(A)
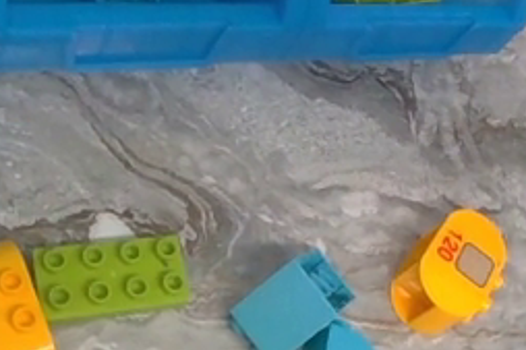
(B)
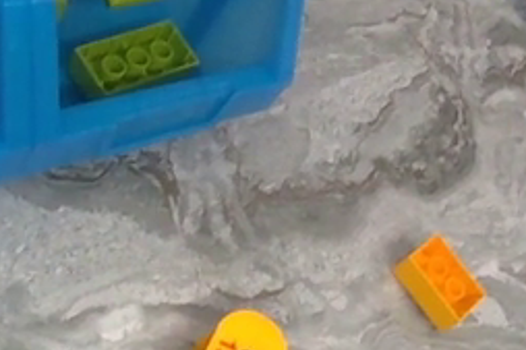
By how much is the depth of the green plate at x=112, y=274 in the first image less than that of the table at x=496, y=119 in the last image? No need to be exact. 273 mm
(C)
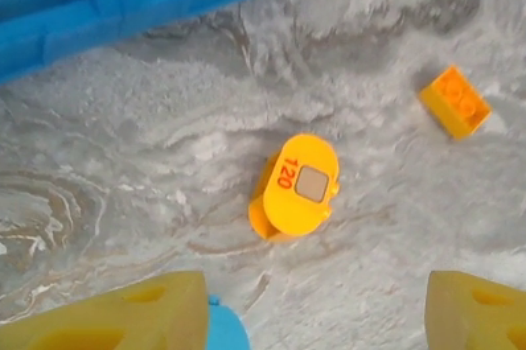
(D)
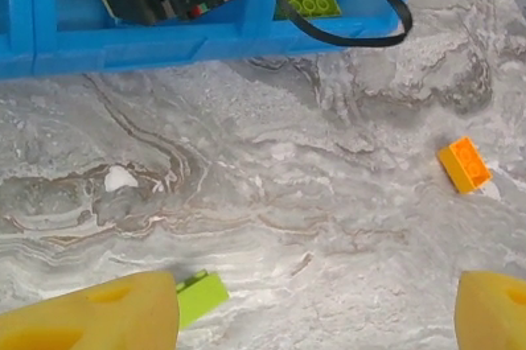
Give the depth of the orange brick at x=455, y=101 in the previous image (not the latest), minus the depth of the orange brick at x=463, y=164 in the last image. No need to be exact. -106 mm
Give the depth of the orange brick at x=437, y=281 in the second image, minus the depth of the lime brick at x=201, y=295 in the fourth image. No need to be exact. 164 mm
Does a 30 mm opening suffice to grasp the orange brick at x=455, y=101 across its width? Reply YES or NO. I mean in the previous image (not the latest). NO
